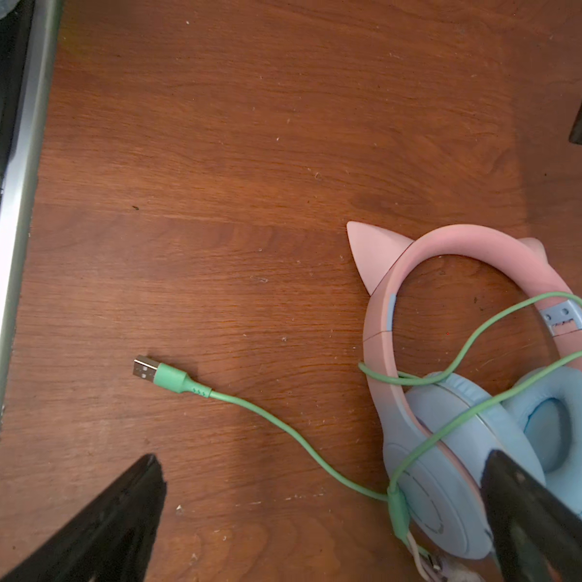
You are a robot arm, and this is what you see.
what's the forward distance to the cat-ear headphones at <565, 427> from the fingertips along the tool axis Answer: 72 mm
On which side, left or right, of the fingers is the cat-ear headphones at <565, 427>? Answer: Right
